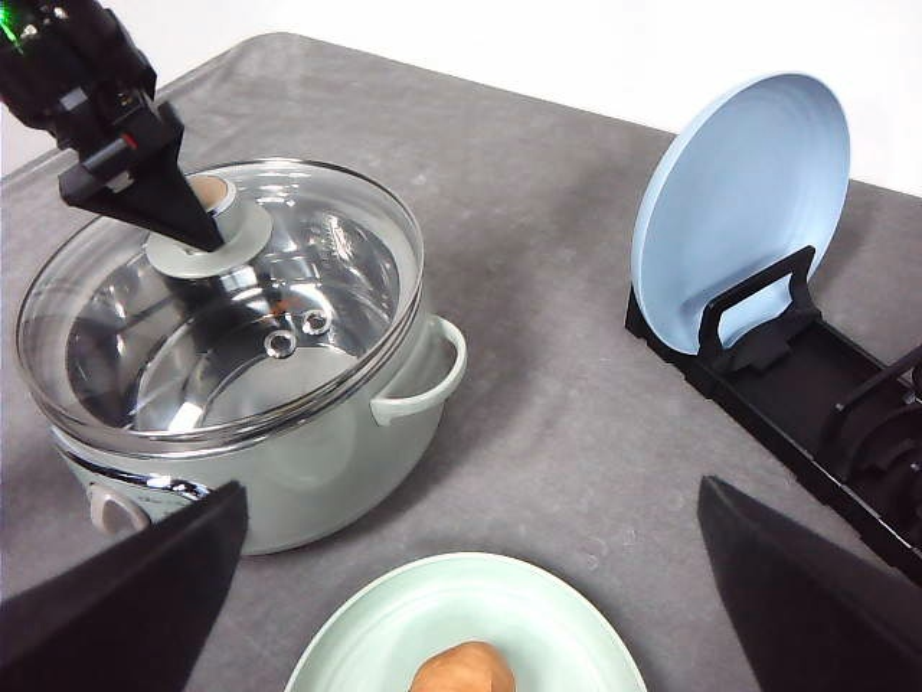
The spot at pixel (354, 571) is 0 mm above the table.
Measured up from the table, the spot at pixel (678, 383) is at 0 mm.
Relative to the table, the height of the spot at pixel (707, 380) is 16 mm.
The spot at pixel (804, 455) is 26 mm above the table.
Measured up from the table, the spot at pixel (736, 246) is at 72 mm.
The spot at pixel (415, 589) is 16 mm above the table.
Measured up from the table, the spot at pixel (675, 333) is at 44 mm.
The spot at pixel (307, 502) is 70 mm above the table.
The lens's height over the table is 411 mm.
